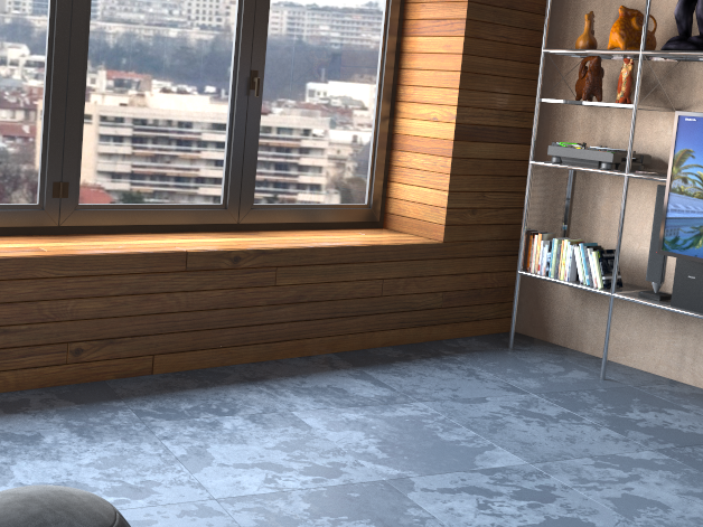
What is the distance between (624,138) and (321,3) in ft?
5.56

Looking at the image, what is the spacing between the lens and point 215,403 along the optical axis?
3.92 meters

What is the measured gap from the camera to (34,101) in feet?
13.5

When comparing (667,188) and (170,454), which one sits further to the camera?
(667,188)

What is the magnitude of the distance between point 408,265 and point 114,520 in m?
3.40

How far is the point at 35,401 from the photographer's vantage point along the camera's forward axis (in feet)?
12.2

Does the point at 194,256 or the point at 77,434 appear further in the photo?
the point at 194,256

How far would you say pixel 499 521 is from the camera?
3094 mm

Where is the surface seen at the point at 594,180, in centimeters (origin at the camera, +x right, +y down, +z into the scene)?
(128, -44, 531)

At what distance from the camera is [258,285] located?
14.7 feet

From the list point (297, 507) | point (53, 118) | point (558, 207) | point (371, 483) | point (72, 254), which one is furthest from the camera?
point (558, 207)

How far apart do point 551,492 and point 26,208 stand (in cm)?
241

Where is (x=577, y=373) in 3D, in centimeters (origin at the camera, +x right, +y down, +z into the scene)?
(109, 53, 497)

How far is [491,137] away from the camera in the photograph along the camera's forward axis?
535 cm

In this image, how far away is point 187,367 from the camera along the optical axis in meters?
4.32

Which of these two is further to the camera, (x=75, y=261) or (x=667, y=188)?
(x=667, y=188)

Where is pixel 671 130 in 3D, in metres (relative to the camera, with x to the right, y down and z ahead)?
(1.57, -0.66, 4.97)

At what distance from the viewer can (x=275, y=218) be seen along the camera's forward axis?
506 centimetres

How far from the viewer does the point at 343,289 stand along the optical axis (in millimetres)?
4834

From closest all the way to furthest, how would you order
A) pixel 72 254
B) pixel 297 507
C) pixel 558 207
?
1. pixel 297 507
2. pixel 72 254
3. pixel 558 207

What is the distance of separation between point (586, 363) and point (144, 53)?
8.84 ft

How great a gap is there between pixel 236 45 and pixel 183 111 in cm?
43

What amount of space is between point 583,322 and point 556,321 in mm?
172
